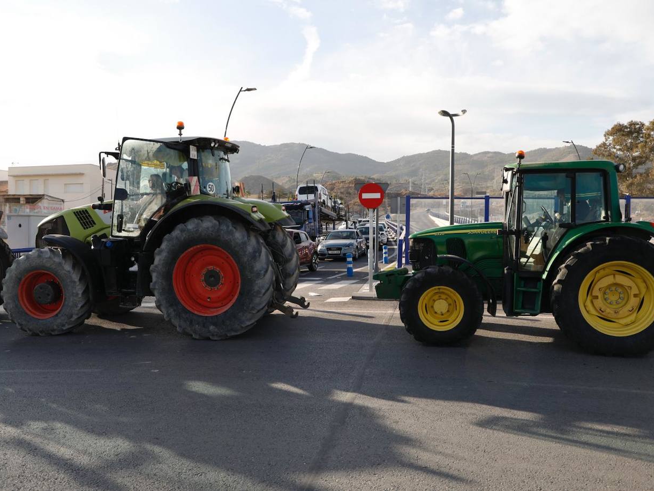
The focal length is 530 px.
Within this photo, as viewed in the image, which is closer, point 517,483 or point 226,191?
point 517,483

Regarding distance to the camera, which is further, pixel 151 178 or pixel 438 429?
pixel 151 178

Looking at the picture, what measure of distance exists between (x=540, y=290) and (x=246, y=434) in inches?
166

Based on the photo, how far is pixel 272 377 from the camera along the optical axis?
559 centimetres

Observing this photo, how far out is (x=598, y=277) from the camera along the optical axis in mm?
6379

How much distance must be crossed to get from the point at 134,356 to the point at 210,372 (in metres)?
1.29

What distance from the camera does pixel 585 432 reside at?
4.12m

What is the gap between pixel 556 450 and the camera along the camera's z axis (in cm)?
381

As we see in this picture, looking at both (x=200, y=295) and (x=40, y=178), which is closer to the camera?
(x=200, y=295)

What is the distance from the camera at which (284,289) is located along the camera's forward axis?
27.0 ft

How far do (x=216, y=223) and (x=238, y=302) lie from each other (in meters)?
1.08

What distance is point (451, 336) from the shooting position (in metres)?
6.68

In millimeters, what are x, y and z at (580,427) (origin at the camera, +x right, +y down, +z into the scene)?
(2011, 1443, 4223)

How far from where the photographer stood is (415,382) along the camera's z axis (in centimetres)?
538

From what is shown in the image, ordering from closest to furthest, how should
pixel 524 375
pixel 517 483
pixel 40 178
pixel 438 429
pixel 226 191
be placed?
1. pixel 517 483
2. pixel 438 429
3. pixel 524 375
4. pixel 226 191
5. pixel 40 178

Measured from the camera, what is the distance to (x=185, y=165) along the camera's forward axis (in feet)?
25.5

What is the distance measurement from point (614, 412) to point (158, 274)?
550 cm

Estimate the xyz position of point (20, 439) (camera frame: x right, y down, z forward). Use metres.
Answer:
(-2.35, 1.48, 4.11)

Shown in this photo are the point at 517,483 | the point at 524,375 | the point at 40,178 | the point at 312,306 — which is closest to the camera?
the point at 517,483

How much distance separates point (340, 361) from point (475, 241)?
105 inches

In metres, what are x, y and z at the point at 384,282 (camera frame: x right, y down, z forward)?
(0.82, 0.53, 7.61)

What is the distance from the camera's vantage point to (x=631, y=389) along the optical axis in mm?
5097

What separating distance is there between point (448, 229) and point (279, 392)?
3.73 meters
